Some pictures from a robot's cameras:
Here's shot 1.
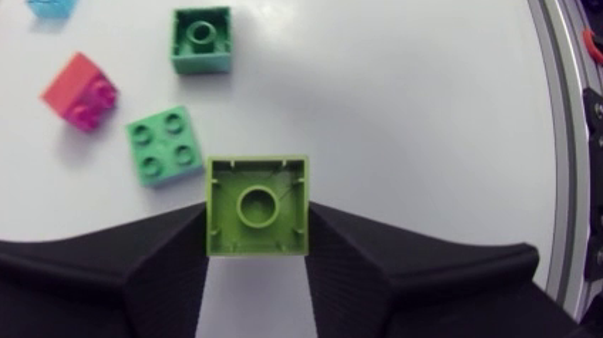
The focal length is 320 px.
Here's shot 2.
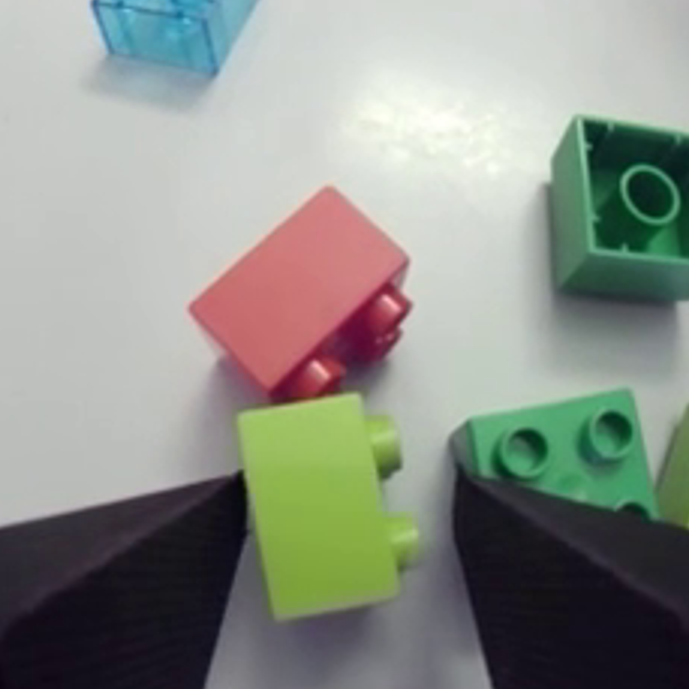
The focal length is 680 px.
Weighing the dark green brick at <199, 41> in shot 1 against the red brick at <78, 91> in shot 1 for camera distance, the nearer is the red brick.
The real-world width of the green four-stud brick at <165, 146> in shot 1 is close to 3 centimeters.
